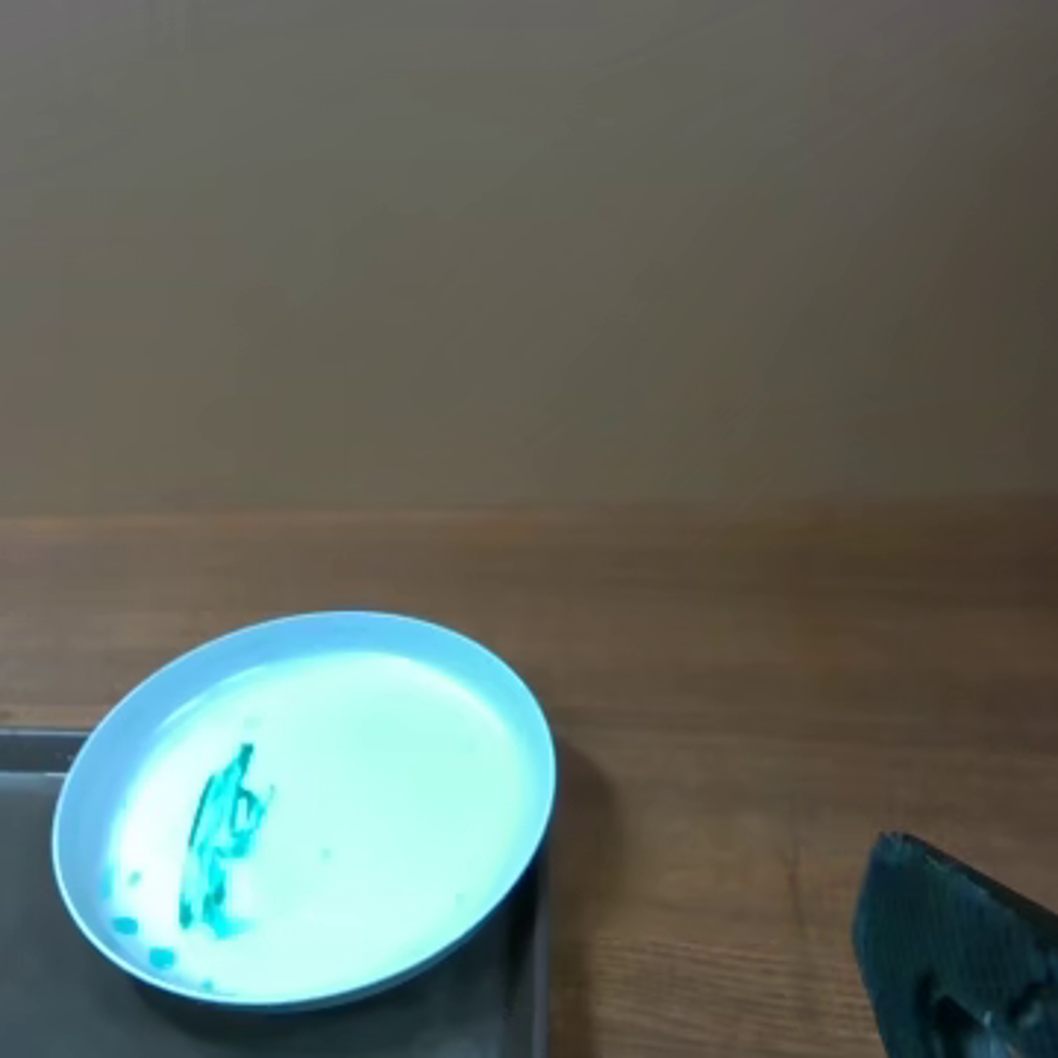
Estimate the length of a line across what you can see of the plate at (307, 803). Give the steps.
Actual span ≈ 17.7 cm
Opposite edges: (76, 925), (534, 696)
Apparent span = √((534 − 76)² + (925 − 696)²) = 512 px
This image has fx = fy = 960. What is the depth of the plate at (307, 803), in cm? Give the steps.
Depth = focal length × actual span / apparent span = 960 × 17.7 / 512 = 33.2 cm
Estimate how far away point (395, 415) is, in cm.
60.3
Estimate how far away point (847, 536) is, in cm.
53.3
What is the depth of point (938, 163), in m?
0.48
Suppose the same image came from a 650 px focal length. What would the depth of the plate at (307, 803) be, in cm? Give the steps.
Depth = focal length × actual span / apparent span = 650 × 17.7 / 512 = 22.5 cm
